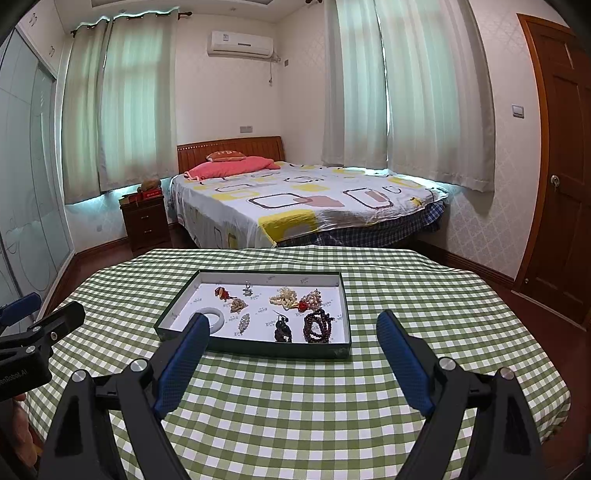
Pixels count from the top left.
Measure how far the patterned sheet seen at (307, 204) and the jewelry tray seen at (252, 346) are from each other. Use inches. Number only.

27.0

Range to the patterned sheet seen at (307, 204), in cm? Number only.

93.3

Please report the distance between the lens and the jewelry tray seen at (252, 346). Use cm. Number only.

32.4

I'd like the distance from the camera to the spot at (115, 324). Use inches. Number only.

14.8

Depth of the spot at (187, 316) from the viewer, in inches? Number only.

16.4

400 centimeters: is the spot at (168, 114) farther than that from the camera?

nope

